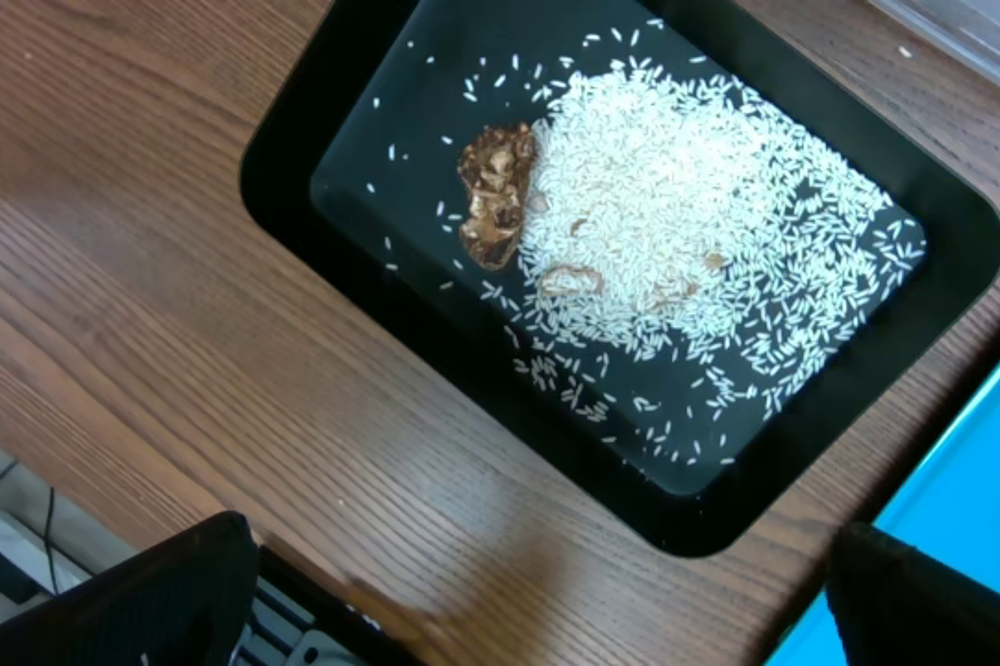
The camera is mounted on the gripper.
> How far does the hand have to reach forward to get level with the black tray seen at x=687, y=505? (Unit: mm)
about 153 millimeters
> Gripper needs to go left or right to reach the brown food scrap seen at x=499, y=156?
left
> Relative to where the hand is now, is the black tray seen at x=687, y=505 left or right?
right
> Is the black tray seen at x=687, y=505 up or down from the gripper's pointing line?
down
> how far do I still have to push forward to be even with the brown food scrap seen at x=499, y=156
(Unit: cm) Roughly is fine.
about 19 centimeters
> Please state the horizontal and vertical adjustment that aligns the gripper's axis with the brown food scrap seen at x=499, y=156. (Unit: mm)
19 millimeters left, then 28 millimeters up
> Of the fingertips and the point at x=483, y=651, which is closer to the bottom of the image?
the point at x=483, y=651
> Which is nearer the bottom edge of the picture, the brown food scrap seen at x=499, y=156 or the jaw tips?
the jaw tips
